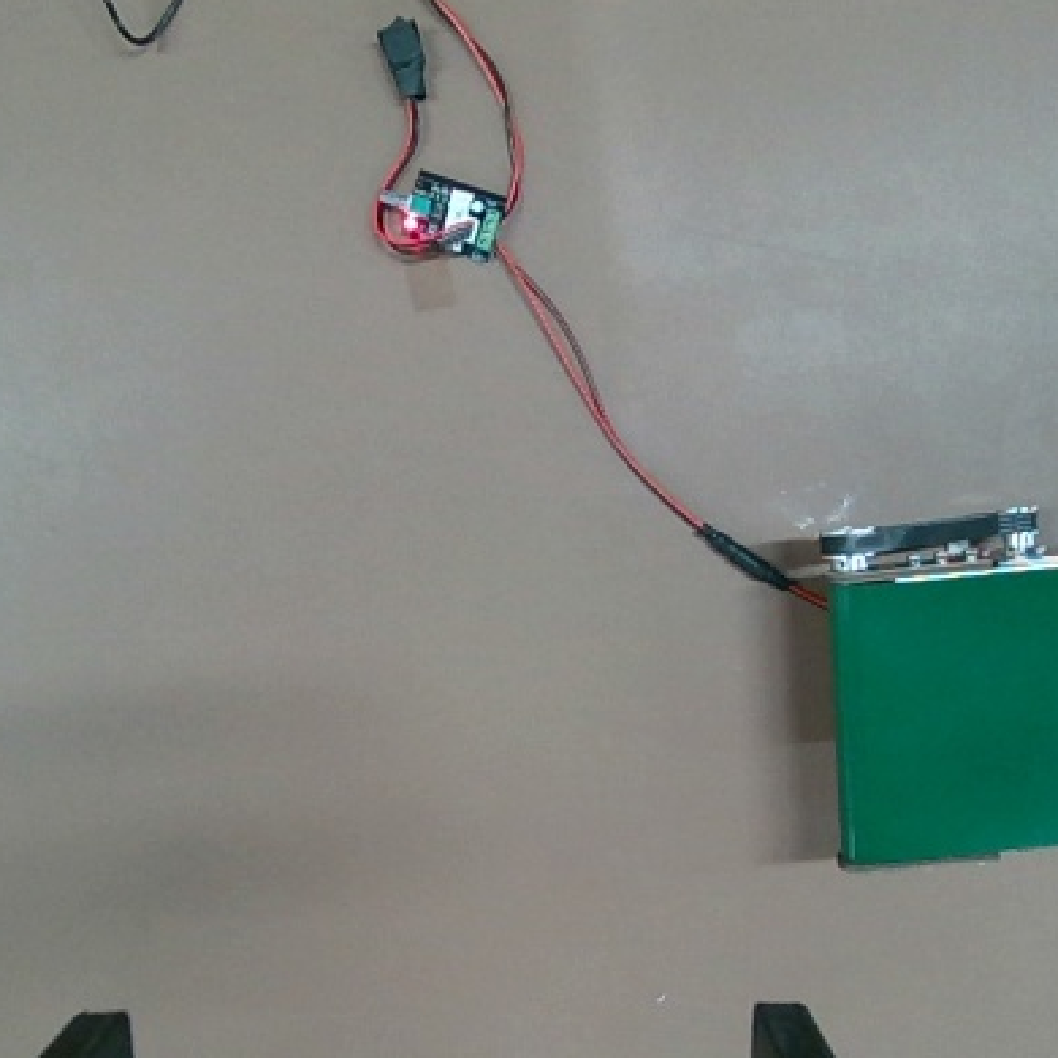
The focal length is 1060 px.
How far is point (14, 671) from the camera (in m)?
0.60
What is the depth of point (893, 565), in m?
0.54
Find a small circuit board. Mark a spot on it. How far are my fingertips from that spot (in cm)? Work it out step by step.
Where the fingertips would meet: at (449, 1033), depth ~ 16.4 cm
Small circuit board: at (443, 204), depth ~ 55.5 cm
Ahead = object depth - fingertip depth = 55.5 - 16.4 = 39.1 cm
Right of the fingertips ~ -2.8 cm
Down from the fingertips ~ -29.1 cm
Straight-line distance = sqrt(ahead**2 + right**2 + down**2) = sqrt(39.1**2 + (-2.8)**2 + (-29.1)**2) = 48.8 cm
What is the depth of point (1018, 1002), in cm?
63.6
